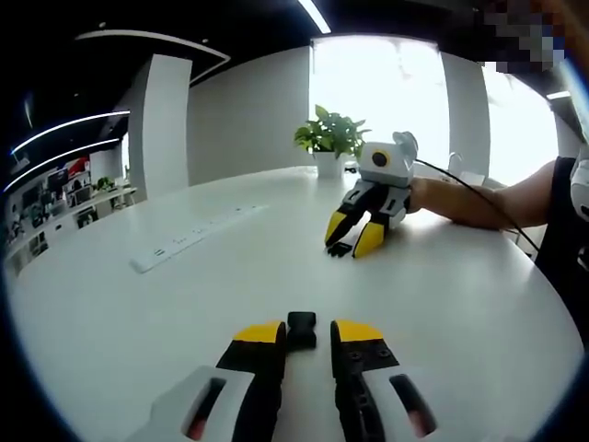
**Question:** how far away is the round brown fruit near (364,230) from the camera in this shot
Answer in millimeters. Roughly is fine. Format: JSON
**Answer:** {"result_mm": null}

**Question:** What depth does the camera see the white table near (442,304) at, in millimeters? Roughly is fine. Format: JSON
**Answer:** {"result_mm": 130}

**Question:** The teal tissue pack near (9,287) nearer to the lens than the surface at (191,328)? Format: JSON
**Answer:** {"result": null}

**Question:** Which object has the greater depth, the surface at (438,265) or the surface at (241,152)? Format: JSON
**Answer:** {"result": "surface at (241,152)"}

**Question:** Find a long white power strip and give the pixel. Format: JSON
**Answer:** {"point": [193, 235]}

